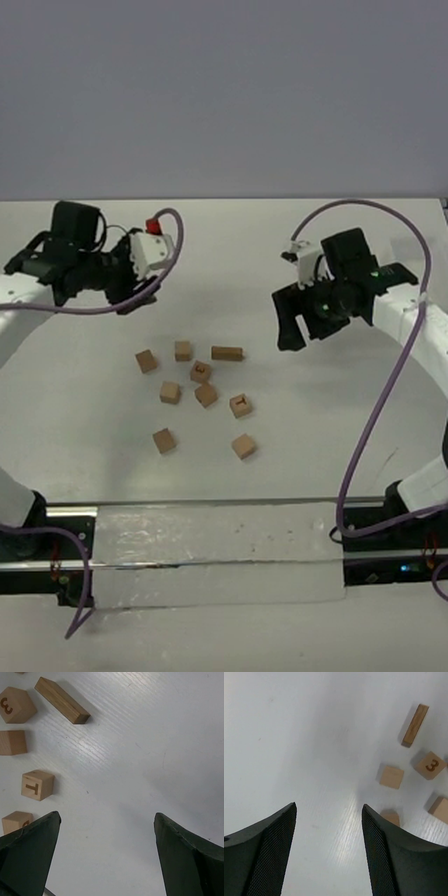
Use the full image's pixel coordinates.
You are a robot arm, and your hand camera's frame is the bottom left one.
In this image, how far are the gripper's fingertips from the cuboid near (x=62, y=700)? 14.1 cm
